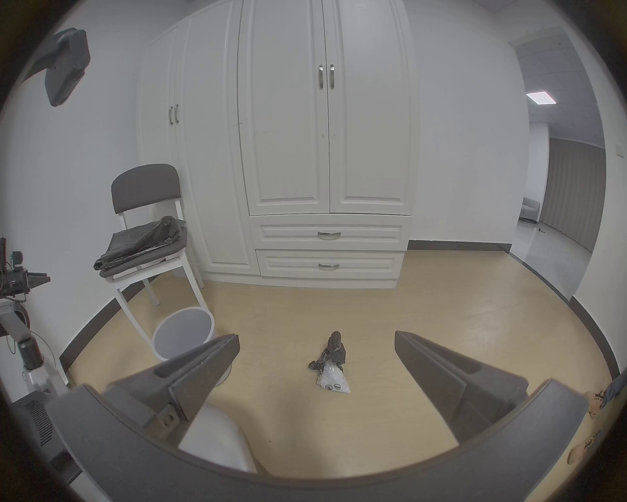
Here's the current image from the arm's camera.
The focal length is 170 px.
### Check if the point at (x=278, y=311) is closer to camera than the point at (x=285, y=332).
(A) No
(B) Yes
(A)

### Camera-to-point at (x=340, y=172) range?
(A) 0.684m
(B) 1.283m
(A)

### Of the point at (x=260, y=224) and the point at (x=204, y=256), is the latter farther from the camera?
(A) No
(B) Yes
(B)

### what is distance of the point at (x=276, y=121) to the camera
(A) 2.337m
(B) 1.187m
(C) 0.603m
(D) 4.603m
(C)

### What is the distance between the point at (x=276, y=121) and the point at (x=285, y=332), measured point to point?
(A) 1.293m
(B) 0.919m
(C) 1.819m
(D) 2.558m
(B)

### How far back from the lens is the point at (x=304, y=135)?
(A) 1.483m
(B) 0.625m
(C) 0.406m
(D) 0.962m
(B)

### Based on this photo, what's the distance between the point at (x=260, y=224) and the point at (x=340, y=172)?
(A) 0.251m
(B) 0.453m
(B)

